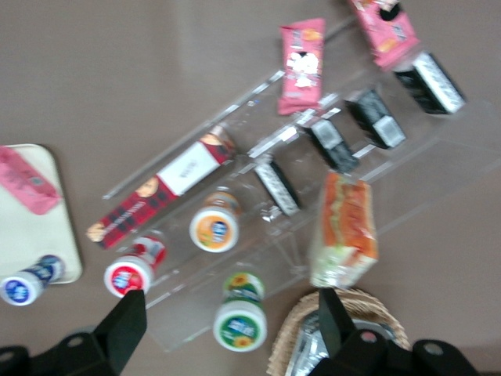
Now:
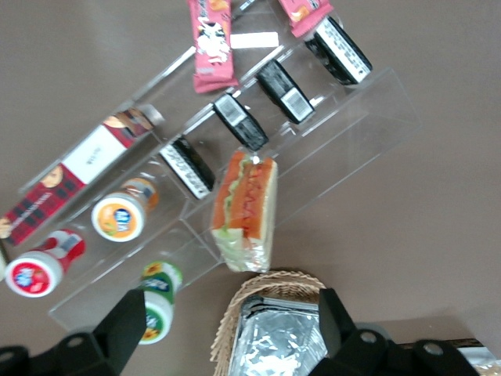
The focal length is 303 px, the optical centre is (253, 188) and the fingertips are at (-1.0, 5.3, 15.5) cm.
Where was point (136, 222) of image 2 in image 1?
[231, 234]
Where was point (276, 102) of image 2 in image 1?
[367, 127]
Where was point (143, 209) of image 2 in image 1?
[238, 223]
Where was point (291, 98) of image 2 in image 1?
[385, 125]
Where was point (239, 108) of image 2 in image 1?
[335, 133]
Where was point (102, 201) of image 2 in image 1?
[202, 213]
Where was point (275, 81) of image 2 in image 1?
[370, 108]
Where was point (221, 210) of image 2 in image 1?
[329, 228]
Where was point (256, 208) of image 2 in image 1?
[362, 228]
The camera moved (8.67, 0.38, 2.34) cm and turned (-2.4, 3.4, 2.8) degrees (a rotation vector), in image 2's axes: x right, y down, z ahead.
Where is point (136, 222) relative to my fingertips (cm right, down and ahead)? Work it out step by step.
Match in image 1: (231, 234)
Lens distortion: small
Corrected for the turn = (231, 234) rotated by (2.4, -3.4, -2.8) degrees = (215, 223)
Disparity in x = 215 - 136 = 79 px
Pixels from centre = 215 - 253 = -38 px
Depth = (focal length * move right - pixels from centre * move ahead) / disparity = (303 * 8.67 - (-38) * 2.34) / 79 = (2627.01 - (-88.92)) / 79 = 2715.93 / 79 = 34.4 cm
Right of the camera = (x - centre x) * depth / focal length = (136 - 253) * 34.4 / 303 = -13.3 cm
Down from the camera = (y - centre y) * depth / focal length = (222 - 188) * 34.4 / 303 = 3.9 cm
Offset = (right, down, depth) - fingertips = (-13.3, 3.9, 34.4) - (-1.0, 5.3, 15.5) = (-12.3, -1.4, 18.9) cm
Between the fingers? no
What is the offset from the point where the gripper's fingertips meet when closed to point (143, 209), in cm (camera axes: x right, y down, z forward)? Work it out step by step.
Match in image 1: (238, 223)
Lens distortion: small
Corrected for the turn = (238, 223) rotated by (2.4, -3.4, -2.8) degrees = (221, 211)
Disparity in x = 221 - 143 = 78 px
Pixels from centre = 221 - 253 = -32 px
Depth = (focal length * move right - pixels from centre * move ahead) / disparity = (303 * 8.67 - (-32) * 2.34) / 78 = (2627.01 - (-74.88)) / 78 = 2701.89 / 78 = 34.6 cm
Right of the camera = (x - centre x) * depth / focal length = (143 - 253) * 34.6 / 303 = -12.6 cm
Down from the camera = (y - centre y) * depth / focal length = (209 - 188) * 34.6 / 303 = 2.4 cm
Offset = (right, down, depth) - fingertips = (-12.6, 2.4, 34.6) - (-1.0, 5.3, 15.5) = (-11.6, -2.9, 19.1) cm
Between the fingers? no
